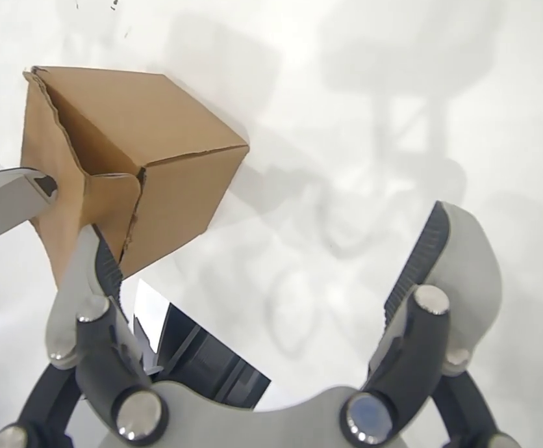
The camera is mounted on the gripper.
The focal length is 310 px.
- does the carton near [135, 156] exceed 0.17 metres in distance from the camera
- No
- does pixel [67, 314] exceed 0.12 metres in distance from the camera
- No
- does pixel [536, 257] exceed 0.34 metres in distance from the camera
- No
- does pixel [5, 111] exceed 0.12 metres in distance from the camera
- Yes
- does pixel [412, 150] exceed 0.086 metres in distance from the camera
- Yes
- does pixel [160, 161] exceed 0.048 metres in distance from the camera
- Yes
